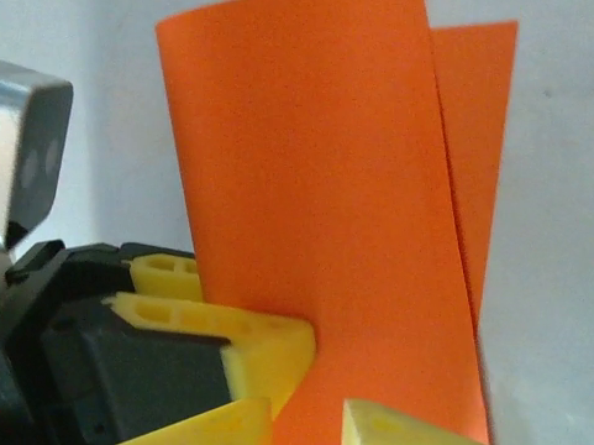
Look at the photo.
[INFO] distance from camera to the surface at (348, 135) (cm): 14.2
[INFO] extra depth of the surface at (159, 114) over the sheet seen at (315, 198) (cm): 9.3
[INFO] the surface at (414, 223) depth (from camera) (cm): 13.5
